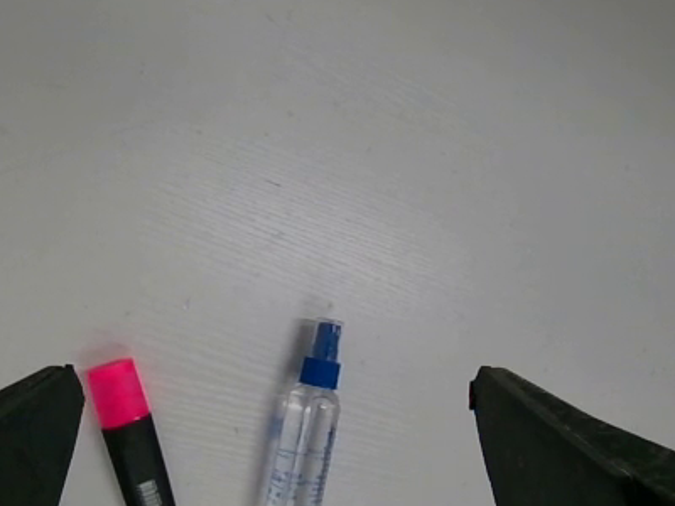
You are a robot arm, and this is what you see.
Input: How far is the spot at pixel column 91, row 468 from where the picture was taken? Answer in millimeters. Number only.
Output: 346
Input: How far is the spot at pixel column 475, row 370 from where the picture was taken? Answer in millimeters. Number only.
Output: 449
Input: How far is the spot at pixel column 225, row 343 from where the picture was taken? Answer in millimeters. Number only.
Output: 381
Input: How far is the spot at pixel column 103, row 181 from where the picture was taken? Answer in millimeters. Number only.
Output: 360
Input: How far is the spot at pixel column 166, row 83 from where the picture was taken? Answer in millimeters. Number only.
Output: 377
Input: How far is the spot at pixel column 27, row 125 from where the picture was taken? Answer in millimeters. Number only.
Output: 346
